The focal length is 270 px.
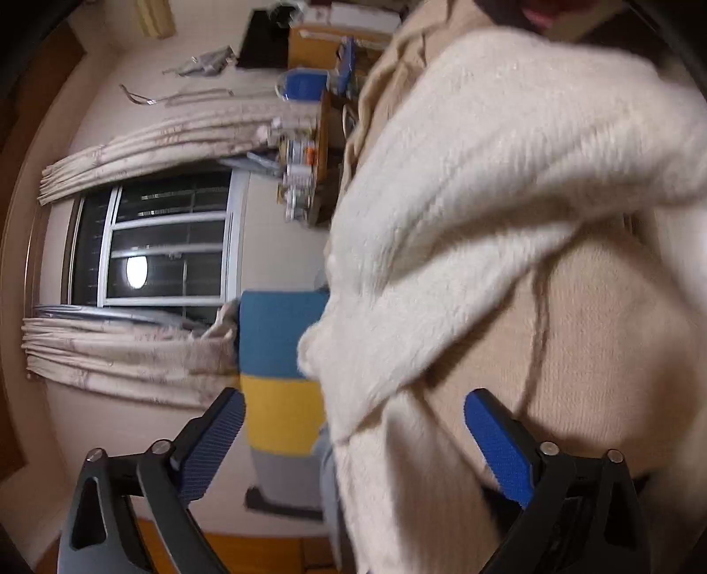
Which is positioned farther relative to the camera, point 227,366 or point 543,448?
point 227,366

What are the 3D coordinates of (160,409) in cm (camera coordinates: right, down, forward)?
(-105.0, 53.9, 120.4)

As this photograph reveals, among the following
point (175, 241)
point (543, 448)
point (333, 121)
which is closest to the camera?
point (543, 448)

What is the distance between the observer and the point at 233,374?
1243mm

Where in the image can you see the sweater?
(464,221)

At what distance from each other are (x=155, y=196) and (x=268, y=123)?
0.90 metres

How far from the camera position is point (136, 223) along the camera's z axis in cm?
135.3

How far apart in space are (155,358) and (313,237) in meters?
1.05

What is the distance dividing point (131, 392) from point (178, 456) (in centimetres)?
155.6

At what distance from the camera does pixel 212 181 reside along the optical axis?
1474mm

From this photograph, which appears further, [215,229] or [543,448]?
[215,229]

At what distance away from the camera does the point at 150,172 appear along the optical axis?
120.4cm

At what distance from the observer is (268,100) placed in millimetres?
1251

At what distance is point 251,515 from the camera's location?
4.122 feet

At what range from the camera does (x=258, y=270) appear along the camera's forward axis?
1.45 meters

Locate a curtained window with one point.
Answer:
[155,252]

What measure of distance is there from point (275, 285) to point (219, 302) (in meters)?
0.35

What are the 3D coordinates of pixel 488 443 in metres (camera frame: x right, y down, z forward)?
(0.048, 0.046, 0.080)

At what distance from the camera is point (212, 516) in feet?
3.96
